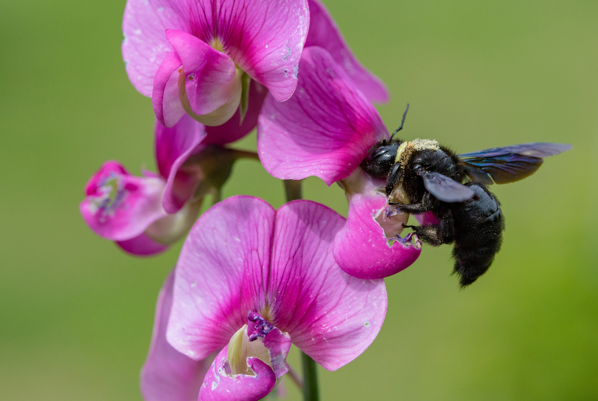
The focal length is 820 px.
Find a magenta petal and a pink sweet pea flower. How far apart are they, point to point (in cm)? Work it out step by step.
Magenta petal: pixel (273, 282), depth ~ 9.9 cm
Pink sweet pea flower: pixel (336, 156), depth ~ 9.9 cm
Difference in the image plane ~ 1.7 cm
Depth difference = 9.9 - 9.9 = 0.0 cm
Total distance = sqrt(difference in the image plane**2 + depth difference**2) = sqrt(1.7**2 + 0.0**2) = 1.7 cm
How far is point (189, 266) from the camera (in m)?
0.099
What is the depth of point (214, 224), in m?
0.098
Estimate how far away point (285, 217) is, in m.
0.098
